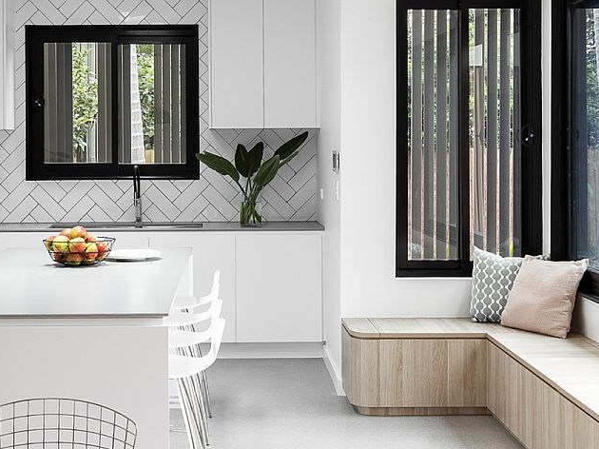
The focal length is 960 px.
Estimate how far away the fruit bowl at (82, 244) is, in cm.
461.3
